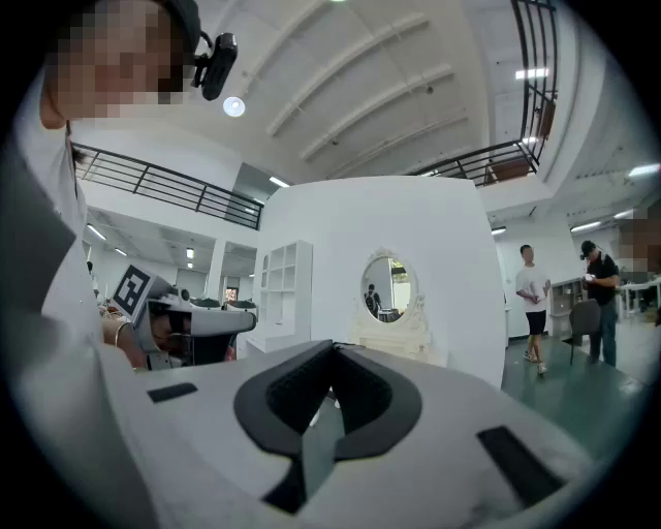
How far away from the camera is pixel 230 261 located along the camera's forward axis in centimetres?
464.3

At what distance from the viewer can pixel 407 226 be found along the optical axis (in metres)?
1.293

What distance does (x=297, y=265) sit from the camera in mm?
1903

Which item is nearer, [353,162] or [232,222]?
[232,222]

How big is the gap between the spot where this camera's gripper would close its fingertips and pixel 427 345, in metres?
1.167

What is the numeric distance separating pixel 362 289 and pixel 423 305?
0.566 m

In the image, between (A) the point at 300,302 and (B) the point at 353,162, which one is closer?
(A) the point at 300,302

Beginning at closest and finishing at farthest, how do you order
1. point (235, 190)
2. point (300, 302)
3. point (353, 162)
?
point (300, 302) < point (235, 190) < point (353, 162)

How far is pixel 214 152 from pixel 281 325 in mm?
4903

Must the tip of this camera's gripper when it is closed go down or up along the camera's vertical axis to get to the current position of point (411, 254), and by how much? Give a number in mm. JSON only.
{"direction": "up", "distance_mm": 118}

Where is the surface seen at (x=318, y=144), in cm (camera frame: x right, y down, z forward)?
(-40.9, -395.5, 448.6)

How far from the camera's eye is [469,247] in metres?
0.935

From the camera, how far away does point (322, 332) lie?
1.724m

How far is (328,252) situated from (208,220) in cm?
295.7

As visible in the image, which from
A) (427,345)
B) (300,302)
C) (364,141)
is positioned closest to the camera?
(427,345)

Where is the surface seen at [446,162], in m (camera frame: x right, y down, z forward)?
(2.437, -2.099, 2.507)

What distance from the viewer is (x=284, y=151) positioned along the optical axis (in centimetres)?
477.4

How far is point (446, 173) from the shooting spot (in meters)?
2.619

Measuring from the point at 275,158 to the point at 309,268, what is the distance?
15.340ft

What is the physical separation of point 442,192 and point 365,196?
81.9cm

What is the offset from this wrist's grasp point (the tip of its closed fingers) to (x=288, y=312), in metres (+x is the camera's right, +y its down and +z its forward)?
(-0.599, 0.669, 2.037)

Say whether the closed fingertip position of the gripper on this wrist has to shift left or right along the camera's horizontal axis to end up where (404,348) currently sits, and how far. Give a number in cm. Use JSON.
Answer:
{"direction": "right", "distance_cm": 54.9}

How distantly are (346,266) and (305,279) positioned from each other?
587mm

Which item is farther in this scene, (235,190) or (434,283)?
(235,190)

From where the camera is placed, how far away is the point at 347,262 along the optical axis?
1.679 meters

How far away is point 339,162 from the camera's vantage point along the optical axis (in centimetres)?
522.0

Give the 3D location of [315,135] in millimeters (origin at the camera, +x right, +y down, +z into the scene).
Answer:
(-504, -4165, 4304)
